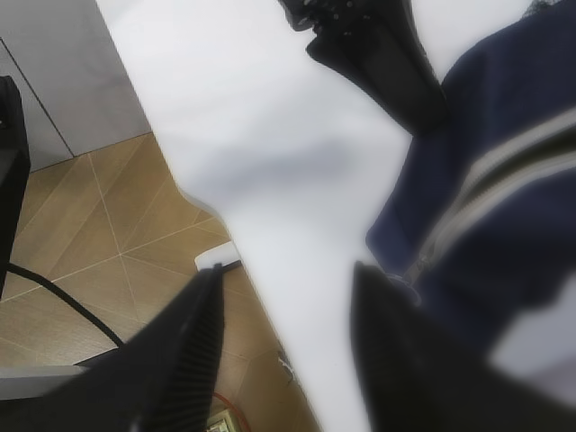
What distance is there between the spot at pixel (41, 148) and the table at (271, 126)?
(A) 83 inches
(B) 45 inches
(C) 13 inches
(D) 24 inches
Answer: B
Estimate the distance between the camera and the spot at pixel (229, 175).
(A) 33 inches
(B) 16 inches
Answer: B
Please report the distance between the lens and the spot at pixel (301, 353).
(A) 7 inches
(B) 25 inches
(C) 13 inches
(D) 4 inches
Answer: C
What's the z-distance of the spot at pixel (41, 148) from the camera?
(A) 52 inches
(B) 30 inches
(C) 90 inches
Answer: A
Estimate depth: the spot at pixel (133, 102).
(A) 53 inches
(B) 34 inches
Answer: A
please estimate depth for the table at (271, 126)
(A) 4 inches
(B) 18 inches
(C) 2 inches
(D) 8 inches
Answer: B
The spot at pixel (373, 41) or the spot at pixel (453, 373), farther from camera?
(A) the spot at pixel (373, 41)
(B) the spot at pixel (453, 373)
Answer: A
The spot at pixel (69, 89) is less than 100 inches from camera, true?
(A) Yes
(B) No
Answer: A
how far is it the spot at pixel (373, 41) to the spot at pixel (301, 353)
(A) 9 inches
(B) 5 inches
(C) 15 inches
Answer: A
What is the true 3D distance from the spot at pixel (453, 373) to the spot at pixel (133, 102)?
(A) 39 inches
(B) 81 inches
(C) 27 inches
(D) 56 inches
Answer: D
